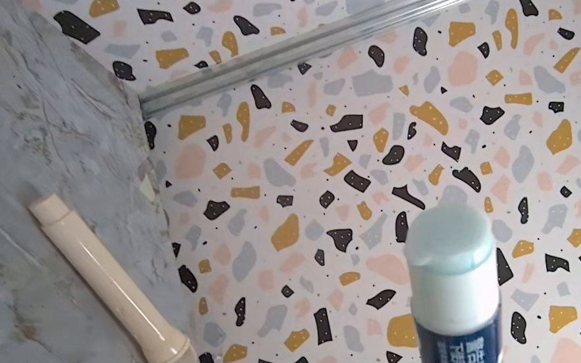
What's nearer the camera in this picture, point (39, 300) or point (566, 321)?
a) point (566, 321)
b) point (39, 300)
b
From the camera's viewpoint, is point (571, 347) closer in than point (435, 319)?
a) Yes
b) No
b
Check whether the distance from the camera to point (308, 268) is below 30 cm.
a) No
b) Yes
a
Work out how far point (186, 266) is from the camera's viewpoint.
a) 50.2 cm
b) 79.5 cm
b
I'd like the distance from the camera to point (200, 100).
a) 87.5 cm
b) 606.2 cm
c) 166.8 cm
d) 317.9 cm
a
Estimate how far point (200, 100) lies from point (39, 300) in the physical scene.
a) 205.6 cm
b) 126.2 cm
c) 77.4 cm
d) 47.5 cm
d
